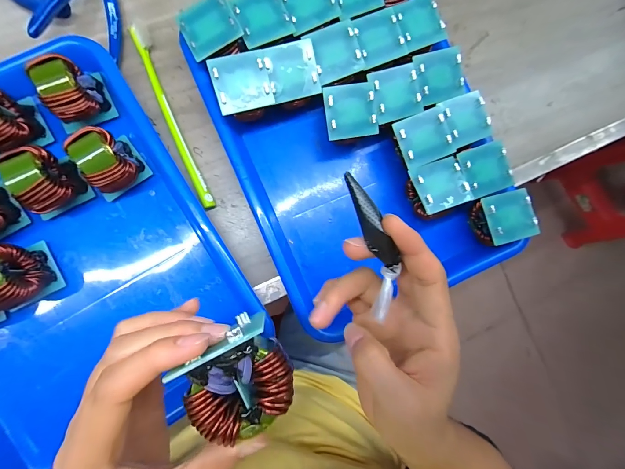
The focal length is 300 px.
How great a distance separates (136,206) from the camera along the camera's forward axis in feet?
0.916

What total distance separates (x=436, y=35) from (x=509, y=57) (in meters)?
0.131

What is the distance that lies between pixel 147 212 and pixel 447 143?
0.932ft

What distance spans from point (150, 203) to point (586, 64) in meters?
0.543

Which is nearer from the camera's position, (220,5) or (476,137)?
(220,5)

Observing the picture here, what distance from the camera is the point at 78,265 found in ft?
0.883

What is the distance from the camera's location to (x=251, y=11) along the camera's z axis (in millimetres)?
261

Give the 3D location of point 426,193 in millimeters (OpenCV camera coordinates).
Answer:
(101, -36, 266)

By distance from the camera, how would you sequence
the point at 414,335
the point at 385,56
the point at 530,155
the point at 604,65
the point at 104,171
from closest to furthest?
the point at 414,335 → the point at 104,171 → the point at 385,56 → the point at 530,155 → the point at 604,65

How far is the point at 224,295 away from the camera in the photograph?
280 millimetres

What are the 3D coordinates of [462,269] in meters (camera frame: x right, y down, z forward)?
(0.150, 0.034, 0.298)

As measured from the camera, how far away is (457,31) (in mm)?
346

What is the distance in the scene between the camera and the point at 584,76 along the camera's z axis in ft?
1.235

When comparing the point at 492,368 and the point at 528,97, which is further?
the point at 492,368

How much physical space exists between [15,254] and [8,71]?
15.5 centimetres

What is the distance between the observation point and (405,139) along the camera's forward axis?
0.271 meters

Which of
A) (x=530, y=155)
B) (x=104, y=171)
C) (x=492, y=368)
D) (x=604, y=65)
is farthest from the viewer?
(x=492, y=368)

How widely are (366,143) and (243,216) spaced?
146 millimetres

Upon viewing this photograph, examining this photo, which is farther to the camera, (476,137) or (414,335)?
(476,137)

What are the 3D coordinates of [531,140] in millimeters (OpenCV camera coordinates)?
(257, -110, 351)

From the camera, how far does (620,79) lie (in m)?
0.388

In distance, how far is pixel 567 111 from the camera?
36.2 cm

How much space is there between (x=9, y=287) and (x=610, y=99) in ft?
2.145
